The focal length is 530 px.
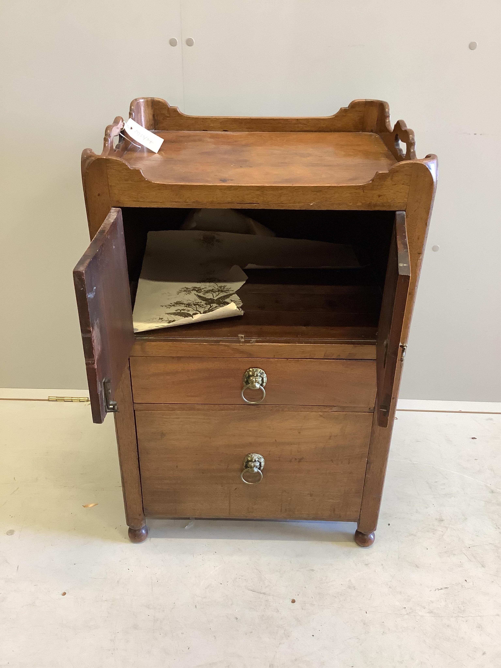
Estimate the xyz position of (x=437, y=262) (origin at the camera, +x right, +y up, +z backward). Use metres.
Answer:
(0.52, 0.20, -1.46)

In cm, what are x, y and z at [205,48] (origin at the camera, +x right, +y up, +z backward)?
(-10, 67, -124)

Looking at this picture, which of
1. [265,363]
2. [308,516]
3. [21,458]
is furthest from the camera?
[21,458]

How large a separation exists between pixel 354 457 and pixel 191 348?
42 cm

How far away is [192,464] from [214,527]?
0.76 feet

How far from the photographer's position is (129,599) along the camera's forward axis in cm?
110

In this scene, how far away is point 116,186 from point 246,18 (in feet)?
2.06

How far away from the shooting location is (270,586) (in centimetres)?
113

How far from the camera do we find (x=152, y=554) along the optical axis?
1198 millimetres

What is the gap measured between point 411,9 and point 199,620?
1392mm

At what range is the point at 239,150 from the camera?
108 centimetres

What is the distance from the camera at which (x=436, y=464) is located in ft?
4.80

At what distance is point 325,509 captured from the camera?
119 centimetres

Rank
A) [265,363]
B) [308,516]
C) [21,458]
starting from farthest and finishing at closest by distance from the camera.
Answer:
[21,458] > [308,516] > [265,363]

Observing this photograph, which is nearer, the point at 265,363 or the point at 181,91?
the point at 265,363

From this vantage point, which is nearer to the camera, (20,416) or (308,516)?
(308,516)

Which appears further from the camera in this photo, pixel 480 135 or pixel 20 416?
pixel 20 416

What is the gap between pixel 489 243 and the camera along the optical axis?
4.72 ft

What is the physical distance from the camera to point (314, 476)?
1145mm

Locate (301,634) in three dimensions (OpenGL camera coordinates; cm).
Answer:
(10, -59, -104)

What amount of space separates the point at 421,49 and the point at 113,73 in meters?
0.72

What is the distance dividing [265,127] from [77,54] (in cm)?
48

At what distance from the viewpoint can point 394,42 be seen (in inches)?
48.3
